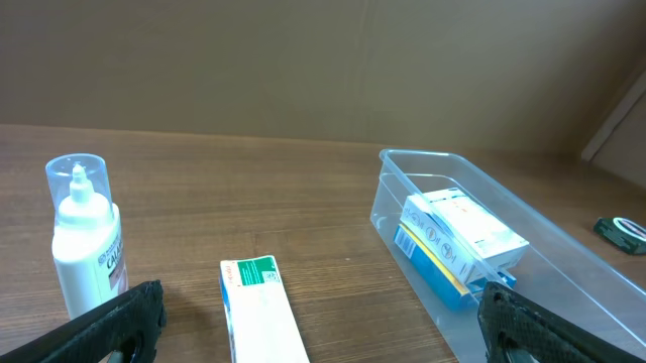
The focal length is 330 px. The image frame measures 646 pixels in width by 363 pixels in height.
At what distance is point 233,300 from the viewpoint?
0.262 metres

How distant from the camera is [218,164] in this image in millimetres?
500

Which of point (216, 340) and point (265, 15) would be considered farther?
point (265, 15)

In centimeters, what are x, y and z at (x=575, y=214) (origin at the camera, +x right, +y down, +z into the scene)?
(45.6, 5.8, 58.8)

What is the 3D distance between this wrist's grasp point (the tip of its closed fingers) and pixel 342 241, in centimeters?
30.5

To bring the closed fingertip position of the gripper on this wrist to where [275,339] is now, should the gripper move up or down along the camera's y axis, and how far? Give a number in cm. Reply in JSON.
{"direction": "down", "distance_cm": 8.2}

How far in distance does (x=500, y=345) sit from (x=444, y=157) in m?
0.379

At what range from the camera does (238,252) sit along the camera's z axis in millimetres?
348

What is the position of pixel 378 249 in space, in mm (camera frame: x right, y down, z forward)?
(65, 81, 397)

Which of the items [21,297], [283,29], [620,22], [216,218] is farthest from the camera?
[620,22]

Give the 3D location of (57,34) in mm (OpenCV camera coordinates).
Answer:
(-367, -203, 445)

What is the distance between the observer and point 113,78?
49.3 cm

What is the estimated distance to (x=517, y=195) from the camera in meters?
0.613

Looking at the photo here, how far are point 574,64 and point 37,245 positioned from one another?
3.272ft

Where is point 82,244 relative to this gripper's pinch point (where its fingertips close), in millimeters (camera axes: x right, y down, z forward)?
(-143, 3, 98)

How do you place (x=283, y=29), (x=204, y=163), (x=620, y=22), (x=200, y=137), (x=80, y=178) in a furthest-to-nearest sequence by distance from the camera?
1. (x=620, y=22)
2. (x=200, y=137)
3. (x=283, y=29)
4. (x=204, y=163)
5. (x=80, y=178)

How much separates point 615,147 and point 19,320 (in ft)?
3.813

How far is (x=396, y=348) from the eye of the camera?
0.285 metres

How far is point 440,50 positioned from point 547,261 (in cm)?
44.1

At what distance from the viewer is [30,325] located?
24.3 cm

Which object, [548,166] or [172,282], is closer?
[172,282]

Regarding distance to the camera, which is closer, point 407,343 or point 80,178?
point 80,178

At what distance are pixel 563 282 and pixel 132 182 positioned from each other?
50.3 cm

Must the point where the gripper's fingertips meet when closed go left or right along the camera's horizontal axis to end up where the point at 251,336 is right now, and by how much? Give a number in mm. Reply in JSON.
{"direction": "left", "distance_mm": 52}

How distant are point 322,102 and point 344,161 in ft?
0.400

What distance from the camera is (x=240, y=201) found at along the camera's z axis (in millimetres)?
430

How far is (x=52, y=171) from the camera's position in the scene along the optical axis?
0.189 m
